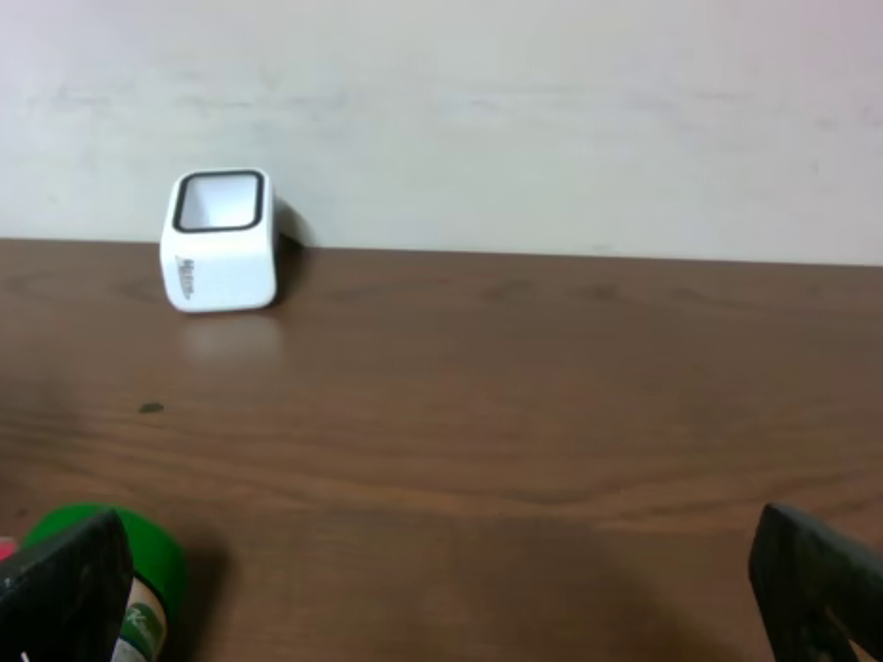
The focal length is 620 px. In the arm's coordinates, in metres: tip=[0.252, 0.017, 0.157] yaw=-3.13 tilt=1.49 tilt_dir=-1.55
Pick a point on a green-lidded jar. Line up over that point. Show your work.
Green-lidded jar: pixel (160, 571)
Where the gripper would land: below the picture
Gap right in the picture ≈ -0.113 m
Gap up in the picture ≈ 0.101 m
Picture right, in the arm's axes = (cos(yaw), sin(yaw)) = (cos(-3.13), sin(-3.13)) = (-1.000, -0.012)
Picture up, in the arm's axes = (-sin(yaw), cos(yaw)) = (0.012, -1.000)
Move = gap right × picture right + gap up × picture up = -0.113 × (-1.000, -0.012) + 0.101 × (0.012, -1.000) = (0.114, -0.100) m
Target = tip + move = (0.252, 0.017) + (0.114, -0.100) = (0.366, -0.083) m
Length of the move = √(0.114² + (-0.100)²) = 0.152 m
Already lined up (within 0.02 m)? 0.152 ≥ 0.02, so no
